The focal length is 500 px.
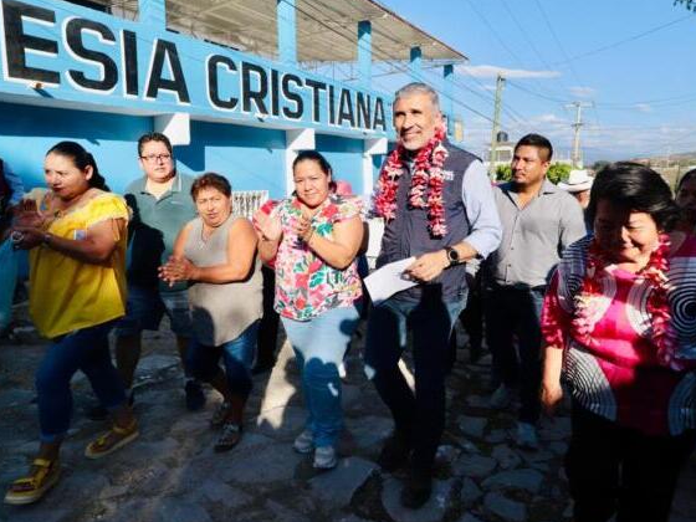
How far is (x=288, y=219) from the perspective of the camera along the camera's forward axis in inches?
108

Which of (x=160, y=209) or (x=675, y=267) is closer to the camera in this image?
(x=675, y=267)

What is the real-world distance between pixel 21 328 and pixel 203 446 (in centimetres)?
354

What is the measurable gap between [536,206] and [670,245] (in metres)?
1.63

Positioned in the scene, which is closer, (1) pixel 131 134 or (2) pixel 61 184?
(2) pixel 61 184

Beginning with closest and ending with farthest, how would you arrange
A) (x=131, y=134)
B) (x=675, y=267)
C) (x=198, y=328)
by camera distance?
(x=675, y=267), (x=198, y=328), (x=131, y=134)

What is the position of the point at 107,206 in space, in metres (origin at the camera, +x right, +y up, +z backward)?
(-1.27, 0.28, -2.63)

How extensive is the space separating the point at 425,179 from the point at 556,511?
1748 mm

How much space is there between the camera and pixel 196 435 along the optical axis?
319 cm

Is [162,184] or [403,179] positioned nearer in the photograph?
[403,179]

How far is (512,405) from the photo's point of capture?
364 centimetres

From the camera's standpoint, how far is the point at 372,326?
259cm

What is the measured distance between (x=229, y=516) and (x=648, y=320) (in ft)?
6.69

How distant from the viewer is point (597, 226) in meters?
1.72

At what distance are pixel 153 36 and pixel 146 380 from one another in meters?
6.15

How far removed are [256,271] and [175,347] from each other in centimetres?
235

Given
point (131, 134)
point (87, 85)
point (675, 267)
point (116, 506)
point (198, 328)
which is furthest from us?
point (131, 134)

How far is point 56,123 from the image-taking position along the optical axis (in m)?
7.27

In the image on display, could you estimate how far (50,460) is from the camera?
259 centimetres

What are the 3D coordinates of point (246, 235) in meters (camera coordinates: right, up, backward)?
(-0.60, 0.15, -2.94)

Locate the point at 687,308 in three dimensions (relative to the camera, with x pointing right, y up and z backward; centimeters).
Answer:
(109, -15, -161)

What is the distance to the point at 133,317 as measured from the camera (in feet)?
10.9

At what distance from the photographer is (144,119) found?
27.9 feet
